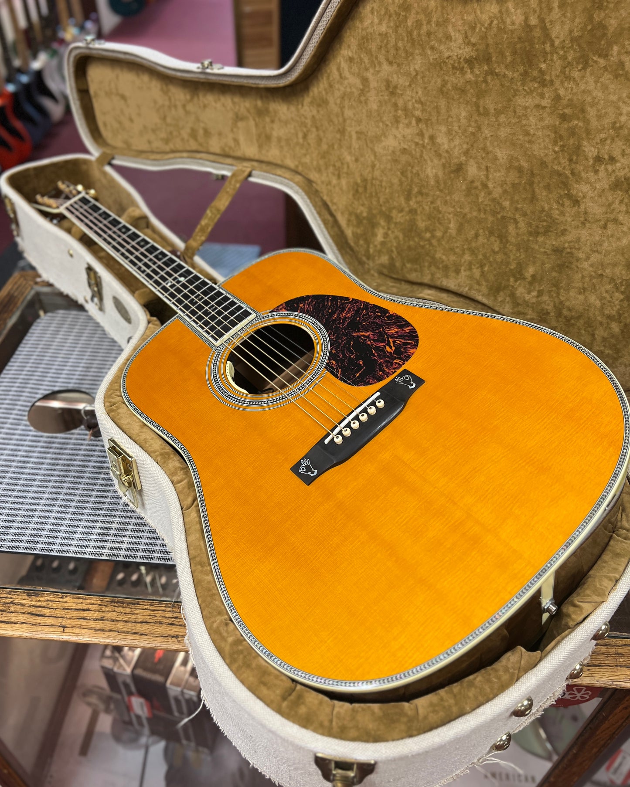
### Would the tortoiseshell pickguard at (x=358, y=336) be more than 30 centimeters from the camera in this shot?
yes

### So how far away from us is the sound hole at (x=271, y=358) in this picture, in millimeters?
roughly 858 millimeters

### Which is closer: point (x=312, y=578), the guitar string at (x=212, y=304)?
point (x=312, y=578)

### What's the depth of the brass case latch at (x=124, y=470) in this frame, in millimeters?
roughly 836 millimeters

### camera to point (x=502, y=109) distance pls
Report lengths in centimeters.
roughly 83 centimeters

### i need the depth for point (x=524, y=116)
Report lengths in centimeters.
roughly 82 centimeters

